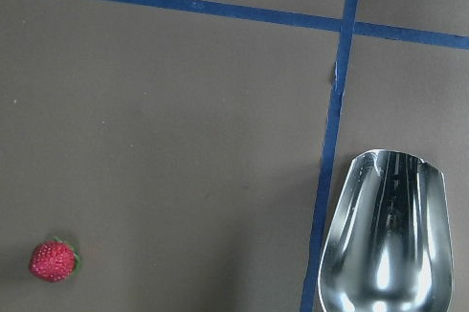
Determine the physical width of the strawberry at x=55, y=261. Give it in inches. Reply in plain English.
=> Side to side, the width of the strawberry at x=55, y=261 is about 1.3 inches.
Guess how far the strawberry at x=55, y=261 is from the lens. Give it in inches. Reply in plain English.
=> The picture puts the strawberry at x=55, y=261 at a depth of 13.2 inches.
